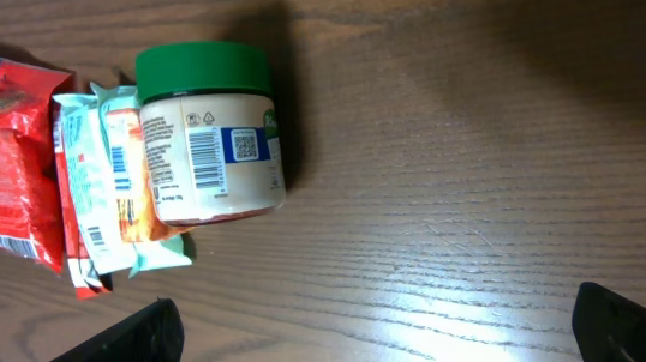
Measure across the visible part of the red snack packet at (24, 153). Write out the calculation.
Real size: about 14.6 cm
Opposite edges: (21, 254), (28, 66)
Size in the image = sqrt((28 - 21)^2 + (254 - 66)^2) = 188 px
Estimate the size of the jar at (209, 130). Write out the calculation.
Real size: about 8.4 cm
Opposite edges: (197, 42), (222, 220)
Size in the image = sqrt((222 - 197)^2 + (220 - 42)^2) = 180 px
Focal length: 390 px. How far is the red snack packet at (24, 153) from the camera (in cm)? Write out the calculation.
Distance from the camera = focal length * real size / size in the image = 390 * 14.6 / 188 = 30.3 cm
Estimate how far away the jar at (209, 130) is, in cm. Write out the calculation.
Distance from the camera = focal length * real size / size in the image = 390 * 8.4 / 180 = 18.2 cm
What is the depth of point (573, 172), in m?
0.18
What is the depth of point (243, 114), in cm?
18.8
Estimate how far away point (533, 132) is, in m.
0.18
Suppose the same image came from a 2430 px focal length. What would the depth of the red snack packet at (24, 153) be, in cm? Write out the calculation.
Distance from the camera = focal length * real size / size in the image = 2430 * 14.6 / 188 = 188.7 cm
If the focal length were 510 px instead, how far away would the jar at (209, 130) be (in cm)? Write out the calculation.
Distance from the camera = focal length * real size / size in the image = 510 * 8.4 / 180 = 23.8 cm
